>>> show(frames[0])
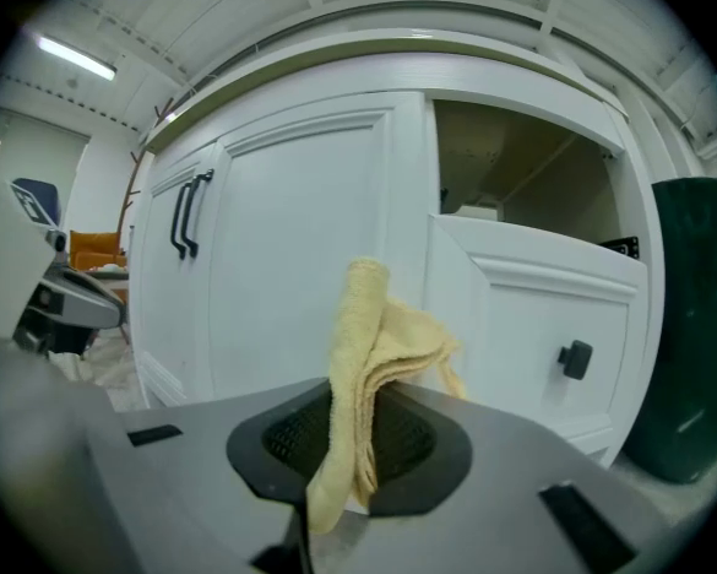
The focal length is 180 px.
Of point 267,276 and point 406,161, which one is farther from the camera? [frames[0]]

point 267,276

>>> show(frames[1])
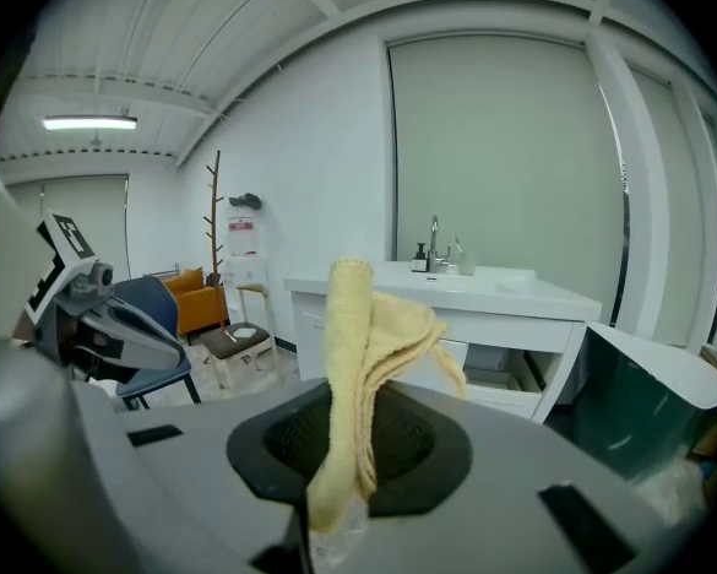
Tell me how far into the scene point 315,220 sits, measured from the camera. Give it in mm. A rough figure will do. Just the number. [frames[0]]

161

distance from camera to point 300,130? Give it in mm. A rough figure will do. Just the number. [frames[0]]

164

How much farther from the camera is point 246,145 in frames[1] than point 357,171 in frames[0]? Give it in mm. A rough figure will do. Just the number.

1288

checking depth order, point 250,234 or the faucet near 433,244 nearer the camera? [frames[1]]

faucet near 433,244

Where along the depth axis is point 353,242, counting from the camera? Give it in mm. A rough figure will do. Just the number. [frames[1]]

1124

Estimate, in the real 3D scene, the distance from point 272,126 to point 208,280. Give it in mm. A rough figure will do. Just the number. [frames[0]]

206

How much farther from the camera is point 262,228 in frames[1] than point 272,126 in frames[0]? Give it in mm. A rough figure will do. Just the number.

1297

